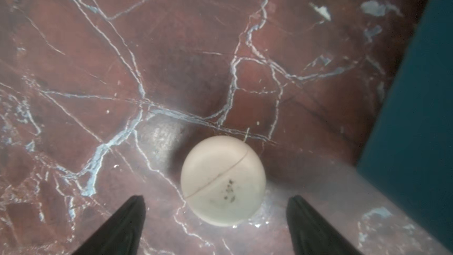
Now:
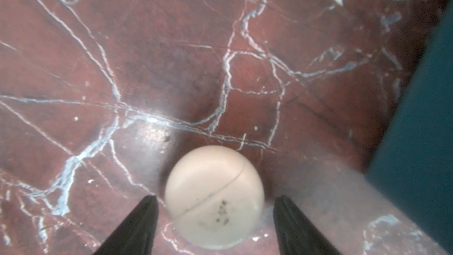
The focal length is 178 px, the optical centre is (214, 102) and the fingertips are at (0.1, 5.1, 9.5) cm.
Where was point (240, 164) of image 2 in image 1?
[244, 150]
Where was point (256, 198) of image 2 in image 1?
[259, 181]
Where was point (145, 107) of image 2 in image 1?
[164, 103]
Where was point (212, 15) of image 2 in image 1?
[222, 28]
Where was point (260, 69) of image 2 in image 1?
[262, 73]
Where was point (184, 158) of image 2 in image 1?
[196, 147]
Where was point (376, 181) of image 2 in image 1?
[367, 174]
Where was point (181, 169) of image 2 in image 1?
[194, 156]
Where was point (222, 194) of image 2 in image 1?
[229, 174]
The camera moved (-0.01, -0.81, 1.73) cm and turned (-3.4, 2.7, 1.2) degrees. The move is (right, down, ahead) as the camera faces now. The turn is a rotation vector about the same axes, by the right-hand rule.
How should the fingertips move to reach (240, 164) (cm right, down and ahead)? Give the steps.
Same point in image 1: (244, 150)
Lens distortion: small
With the camera's turn undone = (244, 150) rotated by (3.4, -2.7, -1.2) degrees = (236, 138)
Parallax in y = 138 − 164 = -26 px
Pixels from centre = 138 − 102 = 36 px
Depth = (focal length × move down − pixels from centre × move ahead) / parallax = (178 × (-0.81) − 36 × 1.73) / (-26) = (-144.18 − 62.28) / (-26) = -206.46 / (-26) = 7.9 cm
Right of the camera ≈ 1.2 cm
Down from the camera ≈ 2.6 cm
Offset = (right, down, depth) − fingertips = (1.2, 2.6, 7.9) − (0.1, 5.1, 9.5) = (1.1, -2.5, -1.6) cm
Between the fingers? no
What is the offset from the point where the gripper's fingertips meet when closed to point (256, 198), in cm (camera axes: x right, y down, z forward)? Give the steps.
Same point in image 1: (259, 181)
Lens distortion: small
With the camera's turn undone = (259, 181) rotated by (3.4, -2.7, -1.2) degrees = (251, 167)
Parallax in y = 167 − 198 = -31 px
Pixels from centre = 167 − 102 = 65 px
Depth = (focal length × move down − pixels from centre × move ahead) / parallax = (178 × (-0.81) − 65 × 1.73) / (-31) = (-144.18 − 112.45) / (-31) = -256.63 / (-31) = 8.3 cm
Right of the camera ≈ 2.0 cm
Down from the camera ≈ 4.2 cm
Offset = (right, down, depth) − fingertips = (2.0, 4.2, 8.3) − (0.1, 5.1, 9.5) = (1.9, -0.9, -1.2) cm
Between the fingers? maybe
